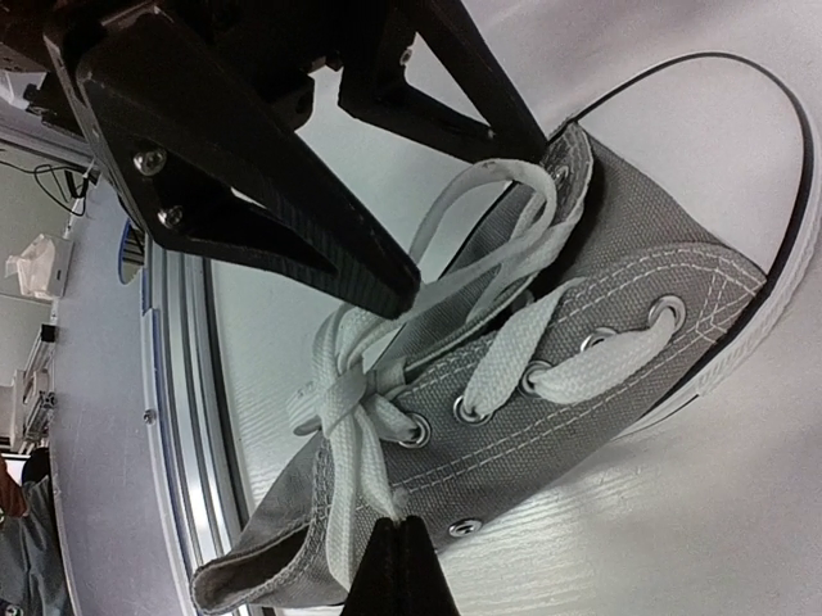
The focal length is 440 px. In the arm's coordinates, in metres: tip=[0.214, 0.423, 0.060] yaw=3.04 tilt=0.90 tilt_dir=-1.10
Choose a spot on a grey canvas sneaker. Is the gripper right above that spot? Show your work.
Grey canvas sneaker: pixel (637, 259)
Spot straight below the gripper: (441, 518)
Gap right in the image ≈ 0.053 m
Gap up in the image ≈ 0.058 m
Image right, in the arm's axes = (cos(yaw), sin(yaw)) = (cos(3.04), sin(3.04)) = (-0.995, 0.101)
Image up, in the arm's axes = (-sin(yaw), cos(yaw)) = (-0.101, -0.995)
Move = gap right × image right + gap up × image up = 0.053 × (-0.995, 0.101) + 0.058 × (-0.101, -0.995) = (-0.059, -0.052) m
New position = tip + move = (0.214, 0.423) + (-0.059, -0.052) = (0.155, 0.371) m
Length of the move = √((-0.059)² + (-0.052)²) = 0.079 m
Lined up (within 0.02 m)? 0.079 ≥ 0.02, so no
